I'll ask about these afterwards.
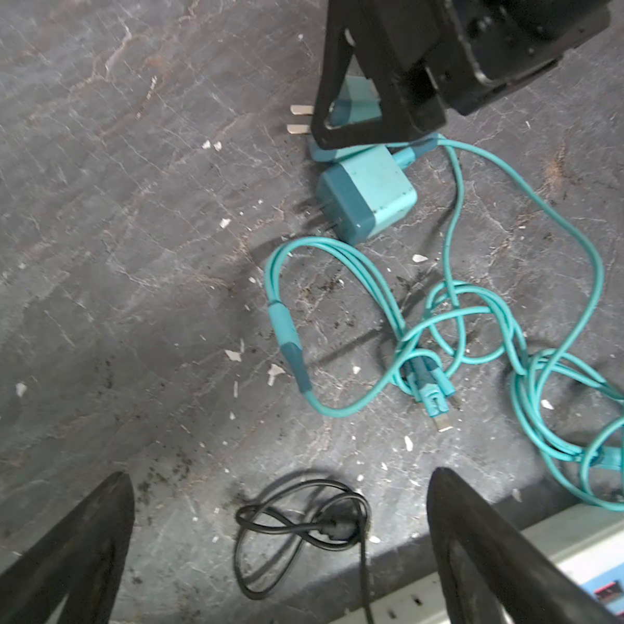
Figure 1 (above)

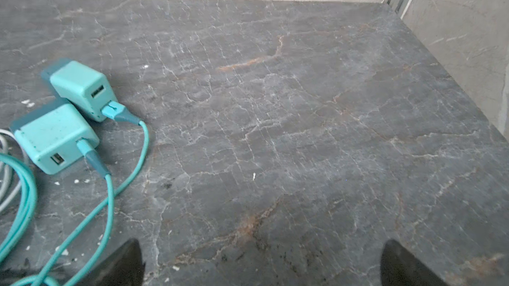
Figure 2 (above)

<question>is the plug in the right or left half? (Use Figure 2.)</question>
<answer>Left</answer>
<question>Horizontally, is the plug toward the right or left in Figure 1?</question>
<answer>Right</answer>
